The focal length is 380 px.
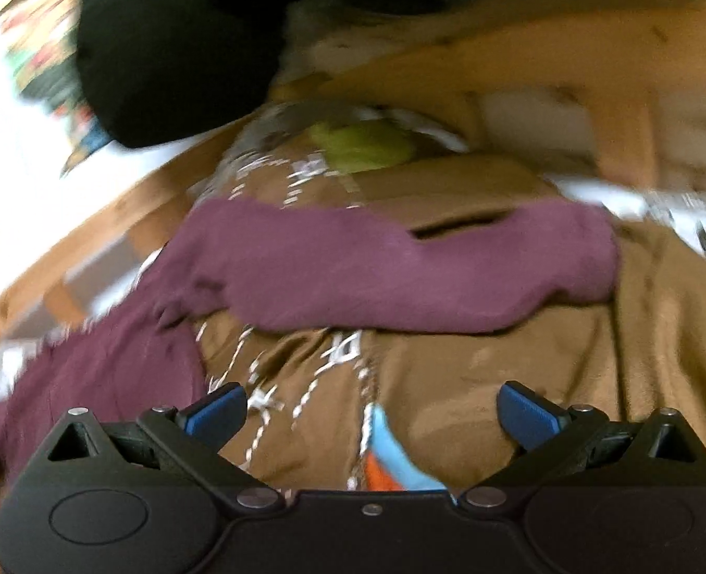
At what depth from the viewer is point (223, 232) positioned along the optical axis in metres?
0.34

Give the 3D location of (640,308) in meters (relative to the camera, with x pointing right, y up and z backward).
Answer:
(0.117, -0.009, -0.127)

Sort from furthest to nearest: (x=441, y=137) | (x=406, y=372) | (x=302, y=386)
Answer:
(x=441, y=137)
(x=302, y=386)
(x=406, y=372)

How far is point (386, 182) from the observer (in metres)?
0.30

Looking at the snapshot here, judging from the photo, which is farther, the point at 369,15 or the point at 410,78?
the point at 410,78

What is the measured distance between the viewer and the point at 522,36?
0.23 meters

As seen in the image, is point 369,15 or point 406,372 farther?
point 369,15

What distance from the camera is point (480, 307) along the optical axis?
0.557ft

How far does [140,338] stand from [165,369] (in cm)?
6.4

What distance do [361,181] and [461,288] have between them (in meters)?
0.16

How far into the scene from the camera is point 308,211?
1.006 ft

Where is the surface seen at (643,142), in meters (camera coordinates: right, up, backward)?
(0.193, 0.098, -0.193)

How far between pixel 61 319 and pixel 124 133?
38.2cm

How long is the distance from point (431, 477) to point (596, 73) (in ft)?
0.87

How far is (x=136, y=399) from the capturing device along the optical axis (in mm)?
321

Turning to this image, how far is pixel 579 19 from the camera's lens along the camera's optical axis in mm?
176

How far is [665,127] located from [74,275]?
2.478ft

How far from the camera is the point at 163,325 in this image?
35.7 centimetres

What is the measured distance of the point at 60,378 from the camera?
37.4 cm

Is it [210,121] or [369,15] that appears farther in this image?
[210,121]

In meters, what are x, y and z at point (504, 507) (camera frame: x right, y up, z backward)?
(0.023, -0.034, -0.050)

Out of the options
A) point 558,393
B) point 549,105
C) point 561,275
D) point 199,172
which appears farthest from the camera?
point 199,172

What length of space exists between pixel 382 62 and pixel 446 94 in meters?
0.11
